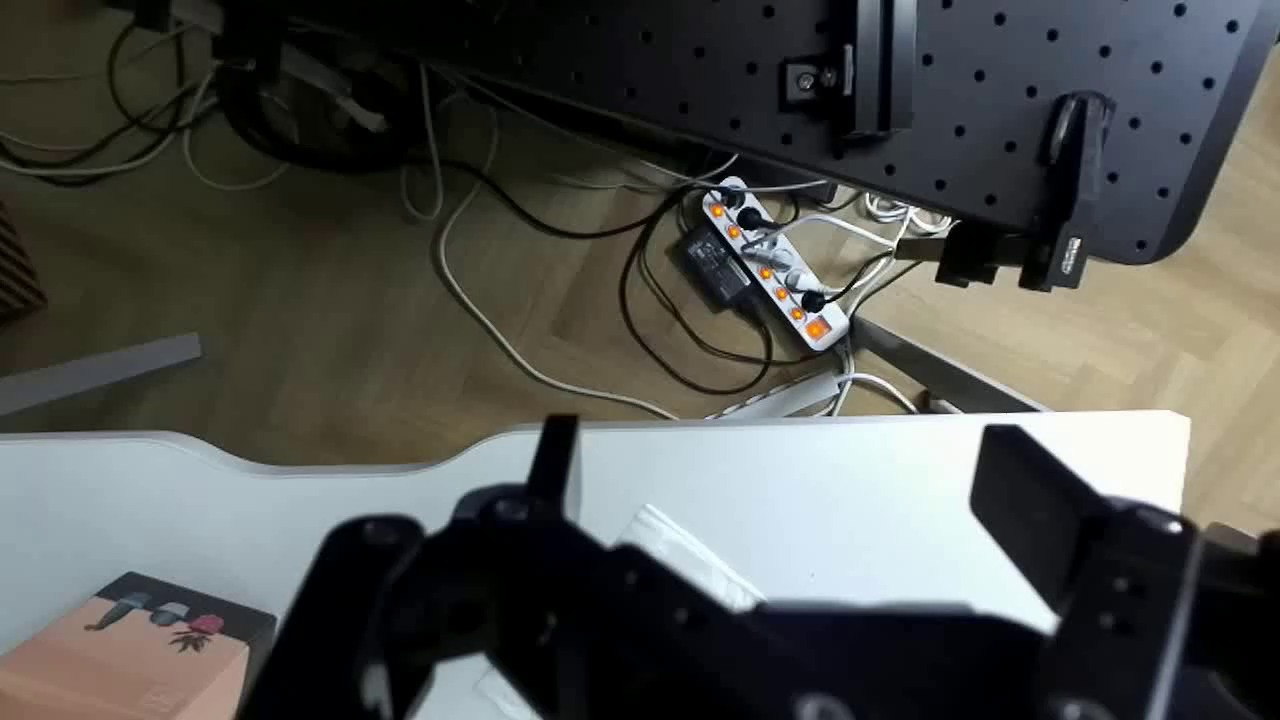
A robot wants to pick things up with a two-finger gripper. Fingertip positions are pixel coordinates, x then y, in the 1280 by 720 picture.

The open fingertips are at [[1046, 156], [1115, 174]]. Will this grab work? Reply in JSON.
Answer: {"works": true}

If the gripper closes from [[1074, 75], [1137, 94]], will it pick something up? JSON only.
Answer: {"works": false, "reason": "misses"}

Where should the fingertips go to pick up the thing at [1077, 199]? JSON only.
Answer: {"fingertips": [[1054, 162], [1108, 169]]}

